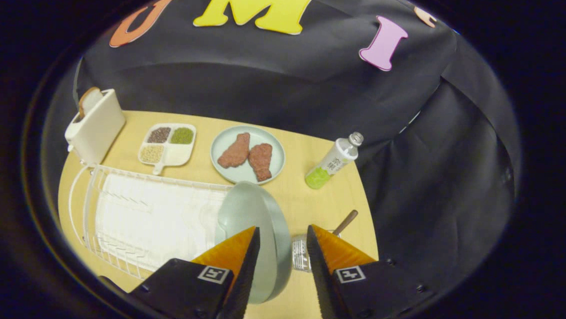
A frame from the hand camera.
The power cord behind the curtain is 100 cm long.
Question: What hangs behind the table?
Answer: Black cloth with colourful letters

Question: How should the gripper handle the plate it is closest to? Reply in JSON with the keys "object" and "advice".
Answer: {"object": "plate", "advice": "Grip it gently by the rim and keep it steady so it doesn't slip."}

Question: Estimate how far from the lens the brown spoon handle @ 346,221 is. Answer in mm.
Answer: 250

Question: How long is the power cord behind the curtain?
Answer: The power cord behind the curtain is 100 cm long.

Question: How far is the surface at 297,272 located from the bottle @ 332,162 in mm?
Answer: 312

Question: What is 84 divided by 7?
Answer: 12

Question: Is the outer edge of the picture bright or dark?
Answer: Dark, with black corners

